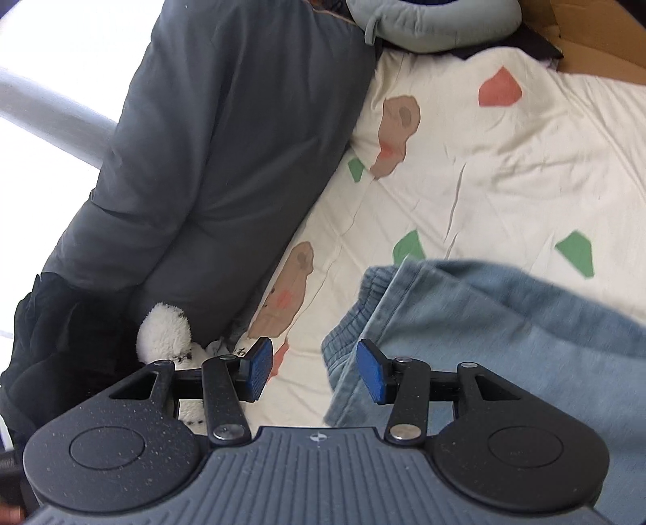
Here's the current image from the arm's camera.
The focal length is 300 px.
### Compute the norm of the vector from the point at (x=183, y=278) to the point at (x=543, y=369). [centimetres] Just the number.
57.3

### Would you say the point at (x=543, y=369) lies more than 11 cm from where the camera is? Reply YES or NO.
YES

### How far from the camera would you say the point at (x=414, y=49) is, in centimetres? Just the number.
37.4

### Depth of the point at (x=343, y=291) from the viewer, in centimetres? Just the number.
44.4

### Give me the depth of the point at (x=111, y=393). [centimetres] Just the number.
6.1

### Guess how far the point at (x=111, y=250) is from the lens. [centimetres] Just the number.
46.2

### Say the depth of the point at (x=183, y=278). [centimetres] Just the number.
52.7

